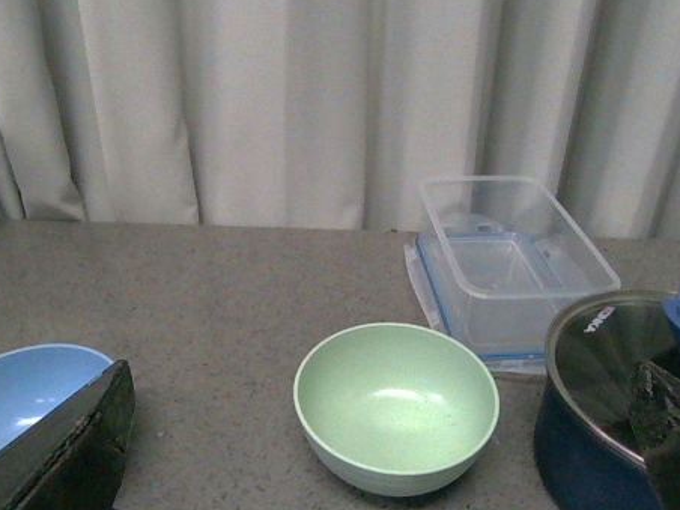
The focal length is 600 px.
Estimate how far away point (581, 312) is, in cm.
39.4
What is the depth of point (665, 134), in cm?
61.7
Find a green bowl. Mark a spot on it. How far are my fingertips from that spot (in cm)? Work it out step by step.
Where the fingertips would meet: pixel (367, 375), depth ≈ 10.0 cm
Green bowl: pixel (397, 402), depth ≈ 44.5 cm
Forward = object depth − fingertip depth = 44.5 − 10.0 = 34.5 cm
Right of the fingertips ≈ 5.0 cm
Down from the fingertips ≈ 9.7 cm
Distance = √(forward² + right² + down²) = √(34.5² + 5.0² + 9.7²) = 36.2 cm
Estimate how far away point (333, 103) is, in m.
0.610
